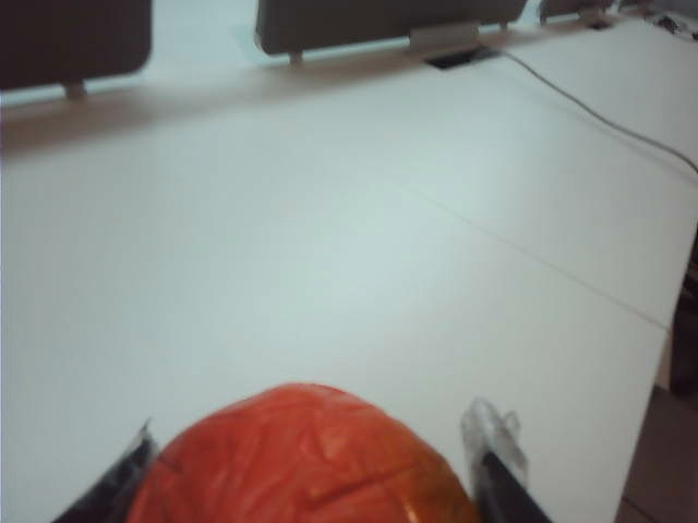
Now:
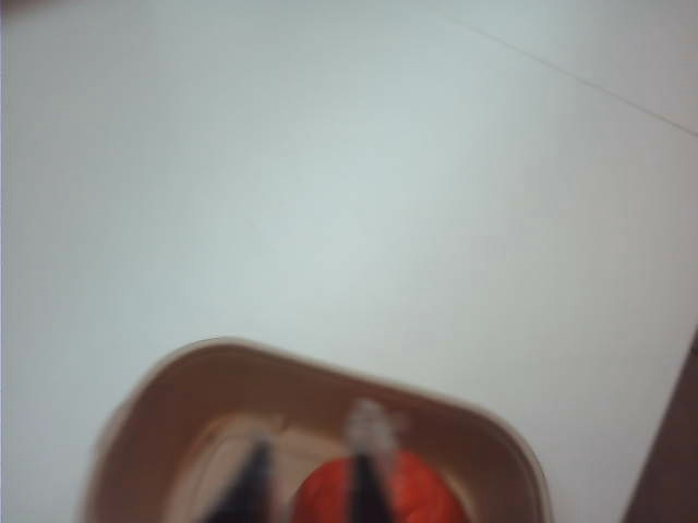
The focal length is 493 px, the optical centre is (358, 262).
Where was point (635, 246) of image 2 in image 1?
[569, 404]
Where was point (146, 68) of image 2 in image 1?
[148, 218]
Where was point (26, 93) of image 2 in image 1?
[35, 231]
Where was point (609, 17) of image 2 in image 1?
[540, 205]
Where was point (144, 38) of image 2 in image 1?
[149, 192]
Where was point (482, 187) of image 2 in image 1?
[437, 342]
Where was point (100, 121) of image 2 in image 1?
[101, 262]
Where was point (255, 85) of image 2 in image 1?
[244, 239]
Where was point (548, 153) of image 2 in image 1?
[493, 315]
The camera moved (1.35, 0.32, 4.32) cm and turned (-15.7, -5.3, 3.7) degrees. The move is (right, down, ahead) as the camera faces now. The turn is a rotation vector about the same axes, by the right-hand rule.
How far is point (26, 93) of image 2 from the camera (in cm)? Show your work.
In image 1: (35, 231)
Lens distortion: small
With the camera's turn undone = (35, 231) rotated by (15.7, 5.3, -3.7) degrees = (77, 115)
Disparity in x = 77 - 26 = 51 px
Pixels from centre = 77 - 358 = -281 px
Depth = (focal length * move right - pixels from centre * move ahead) / disparity = (493 * 1.35 - (-281) * 4.32) / 51 = (665.55 - (-1213.92)) / 51 = 1879.47 / 51 = 36.9 cm
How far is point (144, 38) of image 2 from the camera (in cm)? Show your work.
In image 1: (149, 192)
Lens distortion: small
With the camera's turn undone = (149, 192) rotated by (15.7, 5.3, -3.7) degrees = (179, 63)
Disparity in x = 179 - 144 = 35 px
Pixels from centre = 179 - 358 = -179 px
Depth = (focal length * move right - pixels from centre * move ahead) / disparity = (493 * 1.35 - (-179) * 4.32) / 35 = (665.55 - (-773.28)) / 35 = 1438.83 / 35 = 41.1 cm
